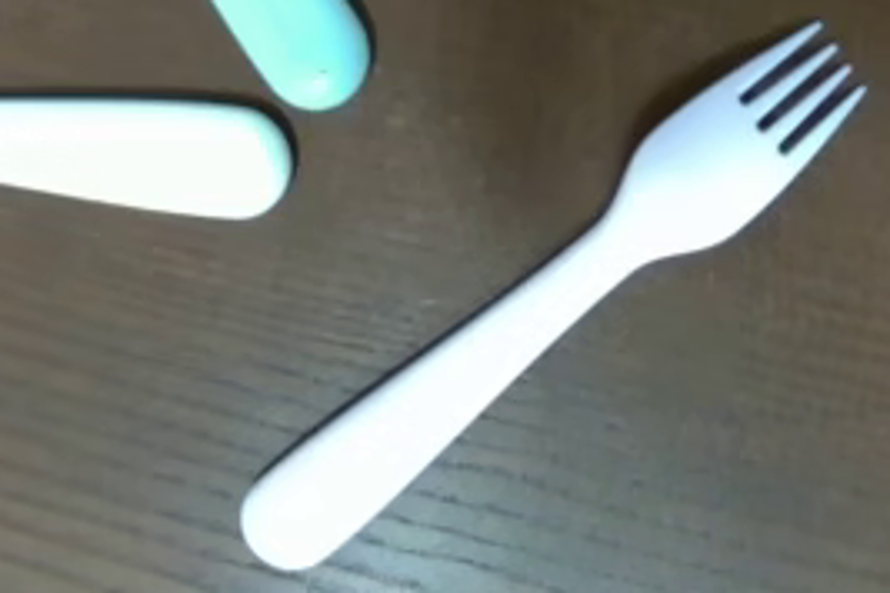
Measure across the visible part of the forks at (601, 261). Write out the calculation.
True size ≈ 16.2 cm
Edges: (265, 561), (840, 50)
Size in pixels = √((840 - 265)² + (561 - 50)²) = 769 px
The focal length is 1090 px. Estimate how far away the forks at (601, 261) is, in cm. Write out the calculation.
Depth = focal length × true size / size in pixels = 1090 × 16.2 / 769 = 23.0 cm
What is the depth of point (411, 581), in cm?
24.1
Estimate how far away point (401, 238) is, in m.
0.226
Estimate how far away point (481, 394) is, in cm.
23.0
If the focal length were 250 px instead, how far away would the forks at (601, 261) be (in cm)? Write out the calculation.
Depth = focal length × true size / size in pixels = 250 × 16.2 / 769 = 5.3 cm
